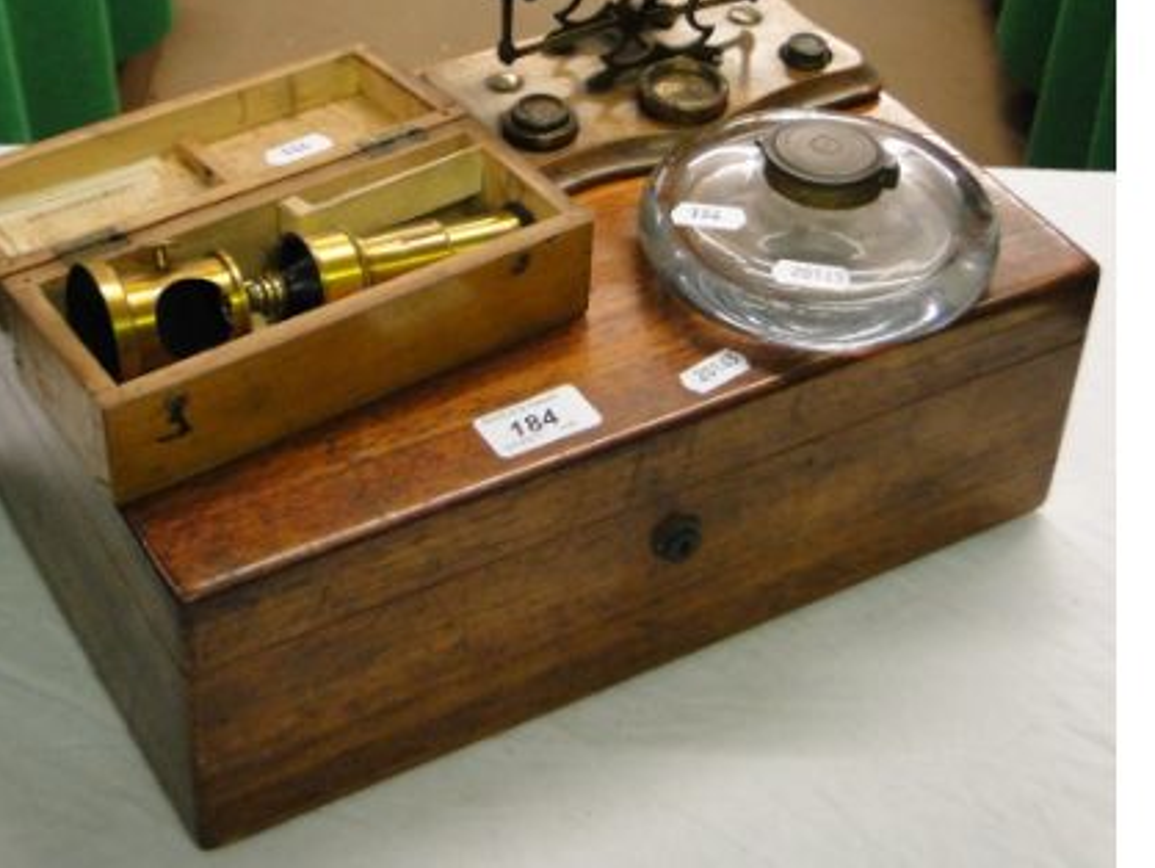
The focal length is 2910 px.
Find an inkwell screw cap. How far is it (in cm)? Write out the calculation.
Position in the image: (827, 164)
Edge pixels: (761, 147), (896, 178)
Size in pixels = sqrt((896 - 761)^2 + (178 - 147)^2) = 139 px
Actual size ≈ 4.8 cm
Depth = focal length * actual size / size in pixels = 2910 * 4.8 / 139 = 100.5 cm
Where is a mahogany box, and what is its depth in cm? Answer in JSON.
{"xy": [407, 479], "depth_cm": 94.7}
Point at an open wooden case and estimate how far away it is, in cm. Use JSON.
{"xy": [244, 211], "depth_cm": 99.8}
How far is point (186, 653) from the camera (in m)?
0.913
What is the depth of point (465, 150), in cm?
102.9
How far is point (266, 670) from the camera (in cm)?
93.4
